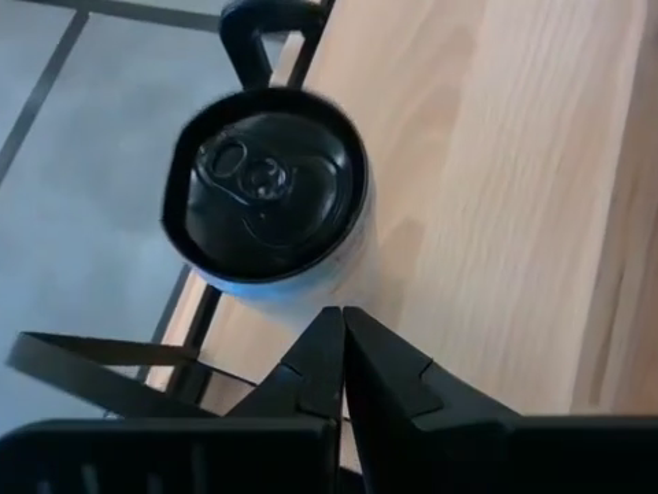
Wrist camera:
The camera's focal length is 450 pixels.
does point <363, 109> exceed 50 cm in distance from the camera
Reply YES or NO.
NO
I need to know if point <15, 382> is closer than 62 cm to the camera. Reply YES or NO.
NO
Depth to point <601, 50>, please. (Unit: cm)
27.5 cm
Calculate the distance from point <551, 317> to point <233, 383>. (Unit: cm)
19.4 cm
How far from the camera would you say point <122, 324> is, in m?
1.224 m
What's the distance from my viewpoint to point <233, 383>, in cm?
29.0 cm
